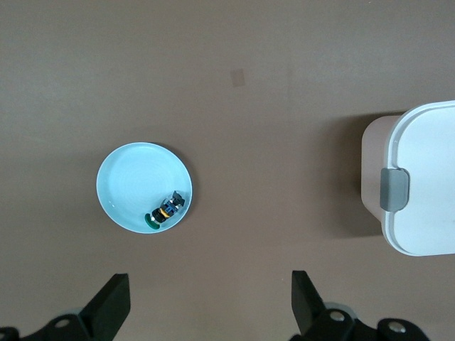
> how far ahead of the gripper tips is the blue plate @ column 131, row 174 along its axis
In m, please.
0.380 m
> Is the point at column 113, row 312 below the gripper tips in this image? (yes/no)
yes
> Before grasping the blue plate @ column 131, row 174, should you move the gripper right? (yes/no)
no
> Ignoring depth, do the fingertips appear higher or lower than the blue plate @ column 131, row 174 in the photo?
lower
